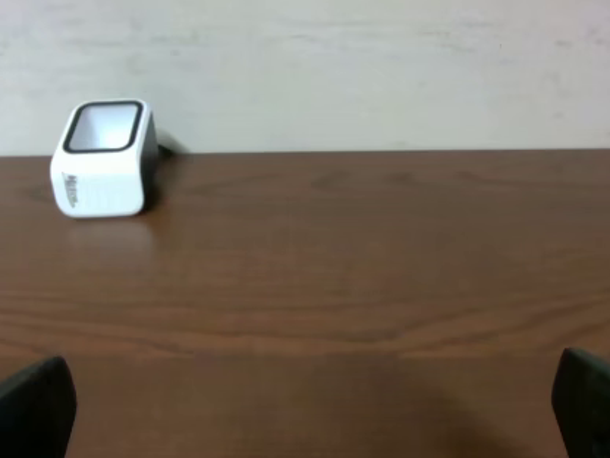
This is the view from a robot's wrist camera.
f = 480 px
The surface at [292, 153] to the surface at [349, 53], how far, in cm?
14.0
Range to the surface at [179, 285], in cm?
38.4
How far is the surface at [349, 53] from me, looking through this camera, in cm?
54.5
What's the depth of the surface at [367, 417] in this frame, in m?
0.275
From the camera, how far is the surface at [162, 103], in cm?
58.3
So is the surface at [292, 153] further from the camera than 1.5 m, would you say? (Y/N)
N
